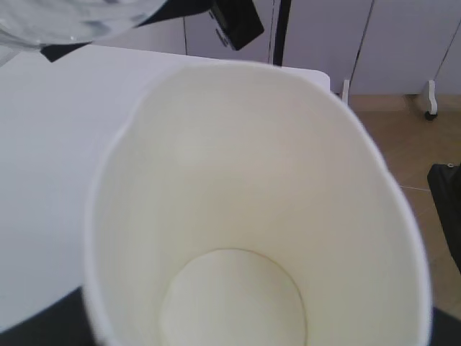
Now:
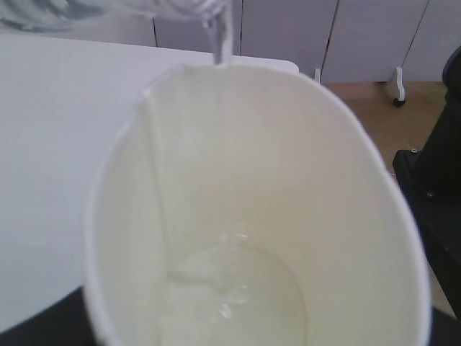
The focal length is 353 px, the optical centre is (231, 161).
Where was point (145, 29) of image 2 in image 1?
[176, 38]
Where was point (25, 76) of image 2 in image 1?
[64, 79]
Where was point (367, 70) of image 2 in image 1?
[398, 82]
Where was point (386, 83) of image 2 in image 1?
[417, 96]
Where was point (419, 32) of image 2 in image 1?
[454, 44]
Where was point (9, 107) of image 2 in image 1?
[47, 108]
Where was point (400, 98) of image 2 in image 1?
[432, 111]
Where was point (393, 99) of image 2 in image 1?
[424, 113]
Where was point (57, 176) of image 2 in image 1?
[90, 177]
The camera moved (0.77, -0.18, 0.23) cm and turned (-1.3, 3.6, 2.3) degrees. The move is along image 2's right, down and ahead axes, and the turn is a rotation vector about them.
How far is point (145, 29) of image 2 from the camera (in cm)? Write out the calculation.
Same point in image 1: (176, 38)
Lens distortion: small
With the camera's turn undone = (176, 38) rotated by (1.3, -3.6, -2.3) degrees = (147, 30)
Parallax in x = 147 - 145 = 2 px, too small to triangulate
Depth by eye ~ 134.1 cm
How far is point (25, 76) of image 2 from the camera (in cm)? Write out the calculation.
Same point in image 1: (64, 79)
Lens distortion: small
With the camera's turn undone = (64, 79) rotated by (1.3, -3.6, -2.3) degrees = (31, 75)
Parallax in x = 31 - 25 = 6 px, too small to triangulate
Depth by eye ~ 59.3 cm
